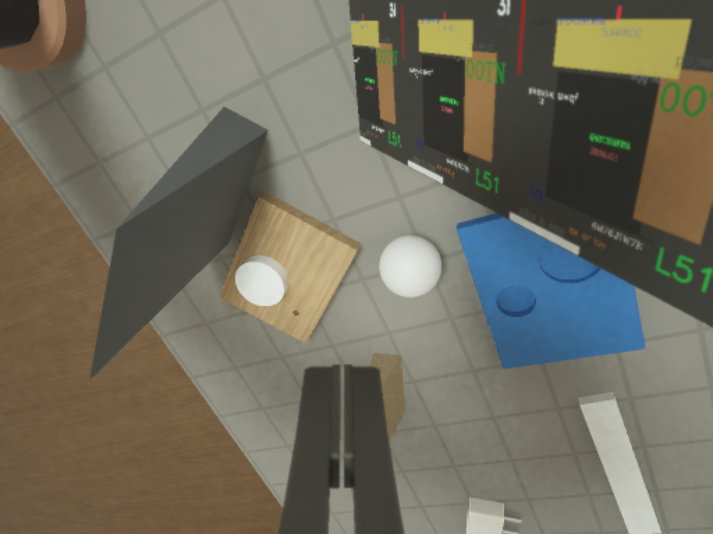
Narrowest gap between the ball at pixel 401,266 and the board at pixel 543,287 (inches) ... 0.6
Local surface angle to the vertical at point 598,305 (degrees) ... 90
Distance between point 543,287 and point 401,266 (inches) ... 3.7
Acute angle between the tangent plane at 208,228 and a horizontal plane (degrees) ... 90
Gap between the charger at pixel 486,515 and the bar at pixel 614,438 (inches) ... 3.1
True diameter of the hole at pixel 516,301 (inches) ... 1.0
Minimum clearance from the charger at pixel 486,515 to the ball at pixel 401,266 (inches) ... 9.0
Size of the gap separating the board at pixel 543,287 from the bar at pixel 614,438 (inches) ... 1.6
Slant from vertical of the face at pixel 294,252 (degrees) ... 90
